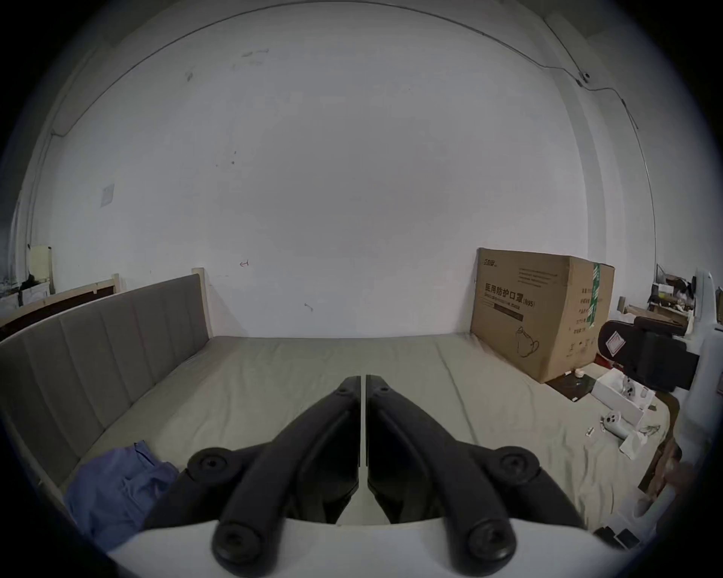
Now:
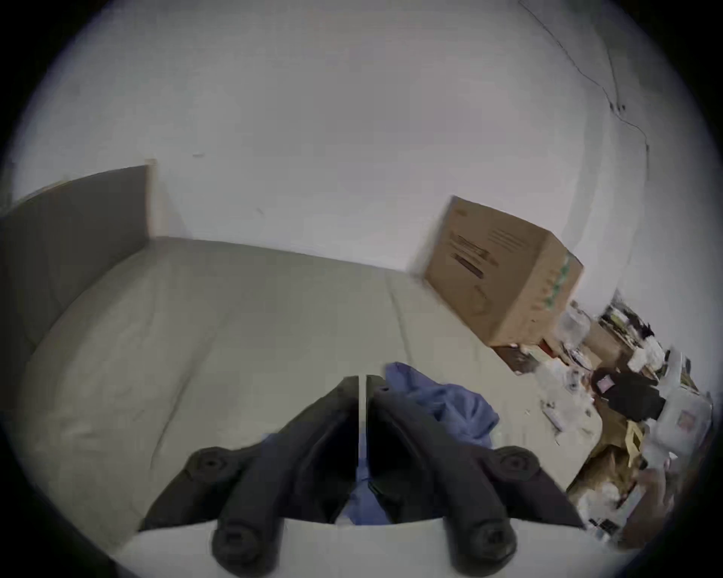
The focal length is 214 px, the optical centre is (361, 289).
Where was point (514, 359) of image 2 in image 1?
[570, 386]
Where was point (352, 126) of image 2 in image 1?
[370, 212]
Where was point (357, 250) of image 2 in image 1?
[402, 324]
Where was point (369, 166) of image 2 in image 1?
[395, 245]
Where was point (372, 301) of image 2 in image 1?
[426, 369]
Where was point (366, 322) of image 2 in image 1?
[423, 391]
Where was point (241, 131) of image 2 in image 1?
[275, 236]
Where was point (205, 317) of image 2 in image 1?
[276, 408]
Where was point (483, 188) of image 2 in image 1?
[501, 230]
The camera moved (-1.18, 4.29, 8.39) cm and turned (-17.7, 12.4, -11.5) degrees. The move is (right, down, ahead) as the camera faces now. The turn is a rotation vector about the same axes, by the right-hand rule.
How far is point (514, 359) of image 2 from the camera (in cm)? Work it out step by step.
Same point in image 1: (570, 386)
Lens distortion: too large to triangulate
Depth ≈ 70.2 cm
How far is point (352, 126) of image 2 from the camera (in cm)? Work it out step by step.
Same point in image 1: (370, 212)
Lens distortion: too large to triangulate
Depth ≈ 75.2 cm
